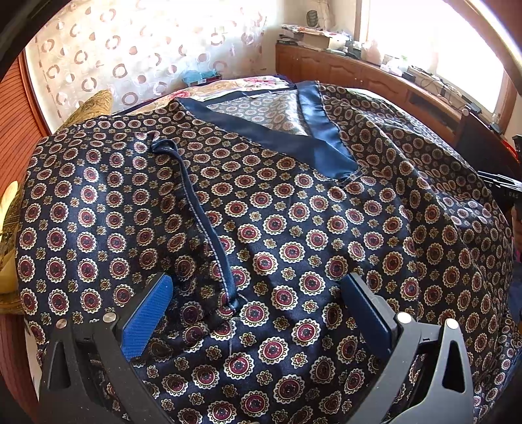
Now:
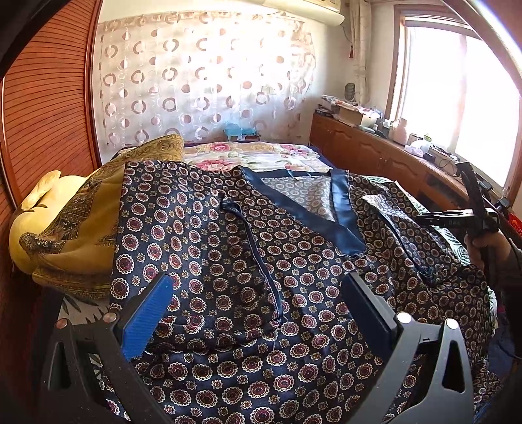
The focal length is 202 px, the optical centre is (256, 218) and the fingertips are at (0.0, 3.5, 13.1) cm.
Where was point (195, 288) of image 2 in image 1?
[118, 272]
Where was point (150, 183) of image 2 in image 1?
[56, 154]
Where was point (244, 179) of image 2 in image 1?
[182, 110]
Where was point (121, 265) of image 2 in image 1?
[22, 271]
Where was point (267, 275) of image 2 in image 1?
[209, 231]
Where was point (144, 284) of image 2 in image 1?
[51, 287]
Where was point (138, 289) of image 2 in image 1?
[46, 295]
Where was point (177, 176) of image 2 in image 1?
[93, 133]
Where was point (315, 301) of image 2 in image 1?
[292, 260]
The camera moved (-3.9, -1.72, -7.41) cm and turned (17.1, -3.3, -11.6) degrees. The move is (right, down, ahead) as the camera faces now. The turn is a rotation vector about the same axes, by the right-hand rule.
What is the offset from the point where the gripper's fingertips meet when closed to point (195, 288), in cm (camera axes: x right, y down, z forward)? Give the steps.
Same point in image 1: (118, 272)
Lens distortion: too large to triangulate
Depth ≈ 17.8 cm
Right of the camera ≈ -5.8 cm
Down from the camera ≈ 6.7 cm
From the fingertips = (right, down, depth) - fingertips = (-5.8, 6.7, 17.8) - (0.0, 3.5, 13.1) = (-5.8, 3.2, 4.7) cm
Is that point where the fingertips would close? no
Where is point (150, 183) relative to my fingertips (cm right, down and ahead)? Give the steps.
Same point in image 1: (56, 154)
Lens distortion: too large to triangulate
Depth ≈ 20.5 cm
Right of the camera ≈ -12.2 cm
Down from the camera ≈ -4.0 cm
From the fingertips = (right, down, depth) - fingertips = (-12.2, -4.0, 20.5) - (0.0, 3.5, 13.1) = (-12.2, -7.5, 7.4) cm
Is that point where the fingertips would close? no
